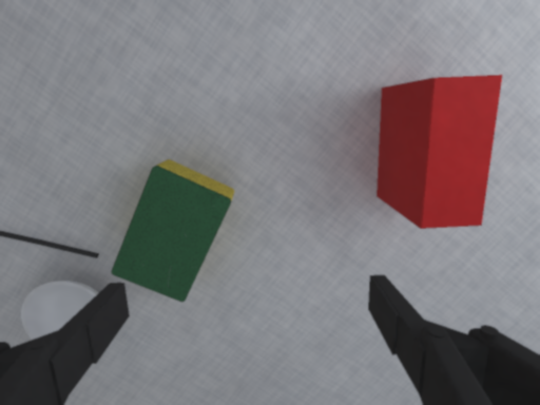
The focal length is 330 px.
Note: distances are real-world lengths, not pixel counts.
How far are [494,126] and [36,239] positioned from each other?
37.4cm

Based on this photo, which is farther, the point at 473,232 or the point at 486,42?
the point at 473,232

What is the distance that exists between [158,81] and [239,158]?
0.09 metres

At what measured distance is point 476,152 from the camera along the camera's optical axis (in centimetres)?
20.6

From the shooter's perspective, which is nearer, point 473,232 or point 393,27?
point 393,27

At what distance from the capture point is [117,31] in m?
0.26

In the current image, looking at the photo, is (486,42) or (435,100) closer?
(435,100)

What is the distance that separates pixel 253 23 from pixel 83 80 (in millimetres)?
146

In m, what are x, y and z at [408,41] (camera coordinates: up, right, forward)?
(0.131, 0.113, 0.269)

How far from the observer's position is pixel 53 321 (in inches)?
12.68

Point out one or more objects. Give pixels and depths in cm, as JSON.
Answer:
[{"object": "sponge", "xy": [172, 229], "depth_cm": 26.3}, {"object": "box", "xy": [438, 149], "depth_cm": 20.5}, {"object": "bowl", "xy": [53, 306], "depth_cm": 31.9}]

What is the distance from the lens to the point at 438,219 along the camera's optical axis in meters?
0.22

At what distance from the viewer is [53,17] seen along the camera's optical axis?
257 millimetres

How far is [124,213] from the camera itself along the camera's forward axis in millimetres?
301

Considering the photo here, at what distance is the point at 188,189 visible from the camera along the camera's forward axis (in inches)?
10.04

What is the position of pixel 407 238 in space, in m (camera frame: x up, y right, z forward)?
(-0.035, 0.132, 0.316)

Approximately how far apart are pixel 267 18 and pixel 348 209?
0.577ft

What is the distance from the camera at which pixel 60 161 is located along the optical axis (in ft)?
0.94
